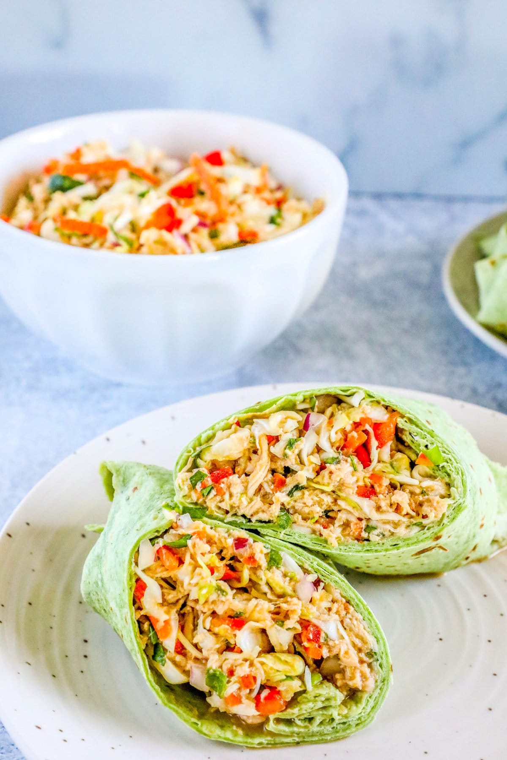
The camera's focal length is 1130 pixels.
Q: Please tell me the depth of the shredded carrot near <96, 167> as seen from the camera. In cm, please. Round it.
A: 51
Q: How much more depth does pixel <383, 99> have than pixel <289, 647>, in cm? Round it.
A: 29
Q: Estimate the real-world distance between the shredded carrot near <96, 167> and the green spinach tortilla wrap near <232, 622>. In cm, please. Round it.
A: 24
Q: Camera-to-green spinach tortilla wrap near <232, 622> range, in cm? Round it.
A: 36
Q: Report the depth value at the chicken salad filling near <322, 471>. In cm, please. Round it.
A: 38
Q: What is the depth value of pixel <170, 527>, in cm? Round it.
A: 37
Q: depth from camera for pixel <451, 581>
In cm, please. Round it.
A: 40
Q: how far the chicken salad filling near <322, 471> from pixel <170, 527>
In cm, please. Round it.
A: 6
